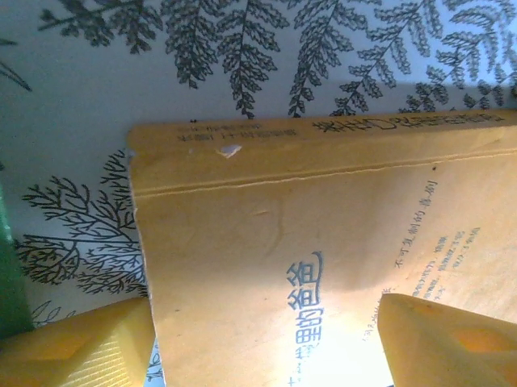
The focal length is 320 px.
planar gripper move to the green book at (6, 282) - Left: 0.060 meters and up: 0.022 meters
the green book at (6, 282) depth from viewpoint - 0.071 meters
